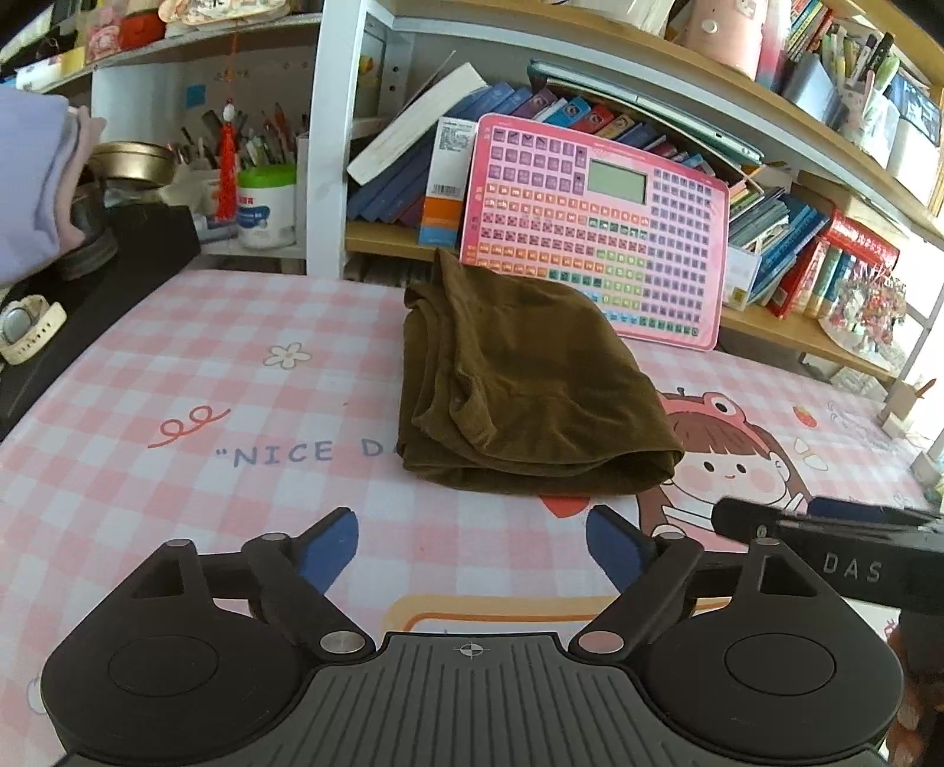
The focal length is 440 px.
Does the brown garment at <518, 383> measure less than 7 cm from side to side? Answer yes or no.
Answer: No.
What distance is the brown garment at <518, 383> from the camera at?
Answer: 28 cm.
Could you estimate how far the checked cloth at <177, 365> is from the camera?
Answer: 30 cm.
